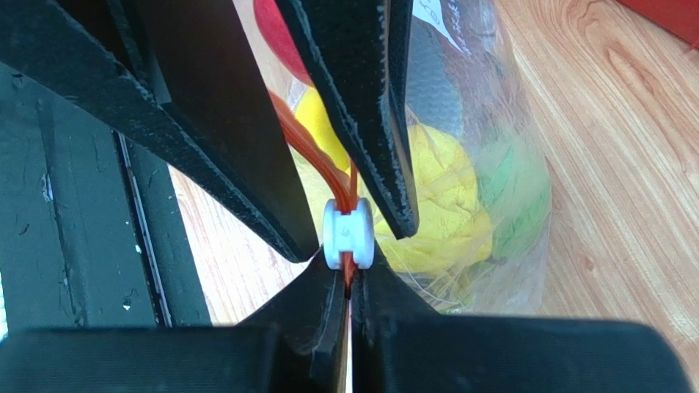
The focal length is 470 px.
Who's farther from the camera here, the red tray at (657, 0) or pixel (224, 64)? The red tray at (657, 0).
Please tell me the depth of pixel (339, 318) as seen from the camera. 3.4 inches.
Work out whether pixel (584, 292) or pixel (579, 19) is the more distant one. Pixel (579, 19).
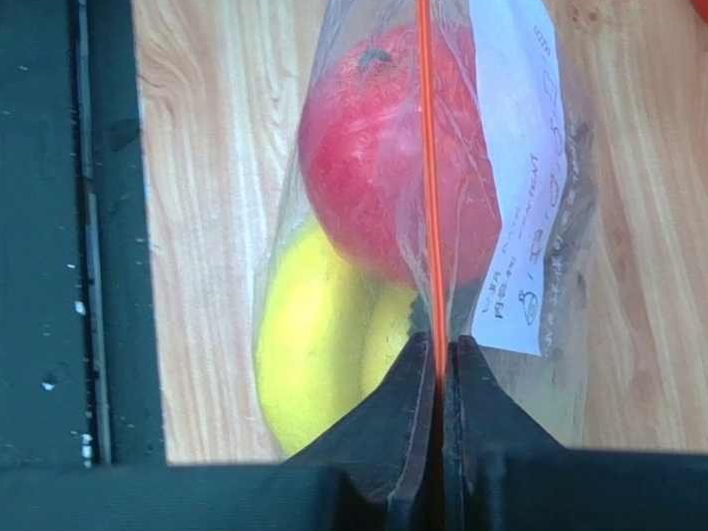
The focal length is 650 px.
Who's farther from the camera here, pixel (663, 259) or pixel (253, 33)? Pixel (253, 33).
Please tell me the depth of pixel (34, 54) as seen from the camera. 16.5 inches.
